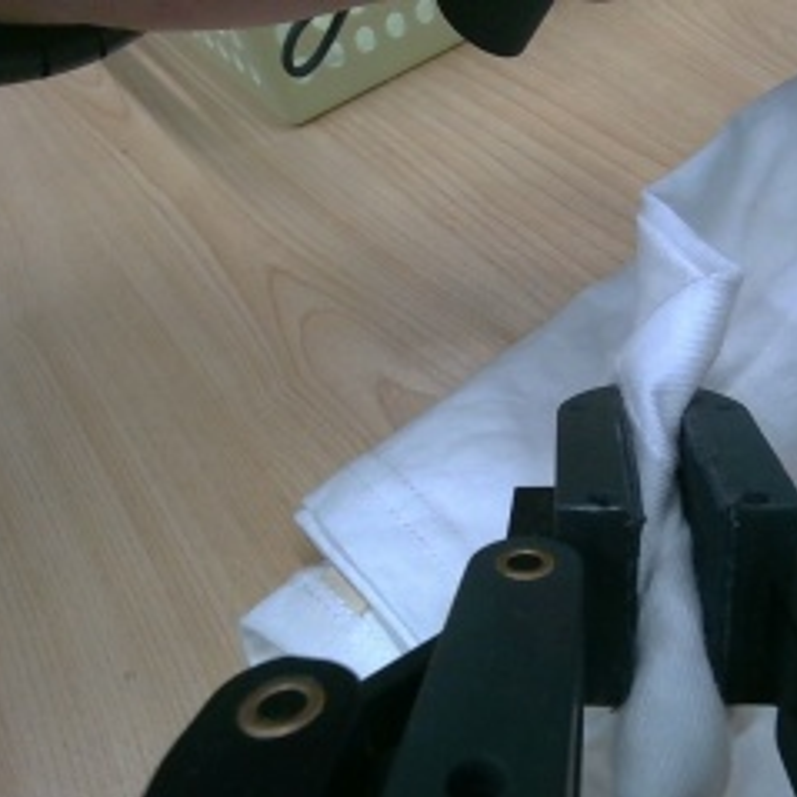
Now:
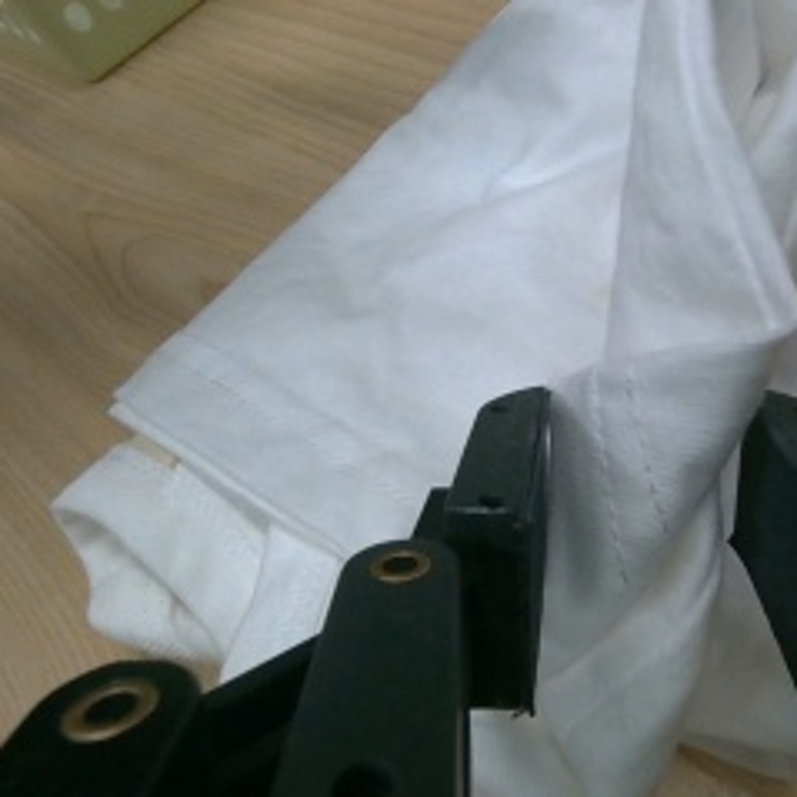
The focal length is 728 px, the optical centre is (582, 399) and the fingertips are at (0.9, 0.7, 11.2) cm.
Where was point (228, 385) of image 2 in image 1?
[421, 533]
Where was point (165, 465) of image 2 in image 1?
[355, 611]
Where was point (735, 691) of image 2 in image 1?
out of view
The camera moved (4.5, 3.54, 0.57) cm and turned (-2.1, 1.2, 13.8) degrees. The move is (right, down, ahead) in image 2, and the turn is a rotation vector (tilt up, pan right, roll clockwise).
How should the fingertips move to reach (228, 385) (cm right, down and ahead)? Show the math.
Same point in image 1: (421, 533)
Lens distortion: small
Without the rotation = (421, 533) rotated by (2.1, -1.2, -13.8) degrees = (440, 543)
Shift in x = 440 - 228 = 212 px
Pixels from centre = 440 - 582 = -142 px
Depth = (focal length × move right - pixels from centre × move ahead) / shift = (728 × 4.5 - (-142) × 0.57) / 212 = (3276 - (-80.94)) / 212 = 3356.94 / 212 = 15.8 cm
Right of the camera = (x - centre x) × depth / focal length = (228 - 582) × 15.8 / 728 = -7.7 cm
Down from the camera = (y - centre y) × depth / focal length = (385 - 399) × 15.8 / 728 = -0.3 cm
Offset = (right, down, depth) - fingertips = (-7.7, -0.3, 15.8) - (0.9, 0.7, 11.2) = (-8.6, -1.0, 4.6) cm
Between the fingers? no
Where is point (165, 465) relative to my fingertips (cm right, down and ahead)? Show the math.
Same point in image 1: (355, 611)
Lens distortion: small
Without the rotation = (355, 611) rotated by (2.1, -1.2, -13.8) degrees = (395, 633)
Shift in x = 395 - 165 = 230 px
Pixels from centre = 395 - 582 = -187 px
Depth = (focal length × move right - pixels from centre × move ahead) / shift = (728 × 4.5 - (-187) × 0.57) / 230 = (3276 - (-106.59)) / 230 = 3382.59 / 230 = 14.7 cm
Right of the camera = (x - centre x) × depth / focal length = (165 - 582) × 14.7 / 728 = -8.4 cm
Down from the camera = (y - centre y) × depth / focal length = (465 - 399) × 14.7 / 728 = 1.3 cm
Offset = (right, down, depth) - fingertips = (-8.4, 1.3, 14.7) - (0.9, 0.7, 11.2) = (-9.3, 0.6, 3.5) cm
Between the fingers? no
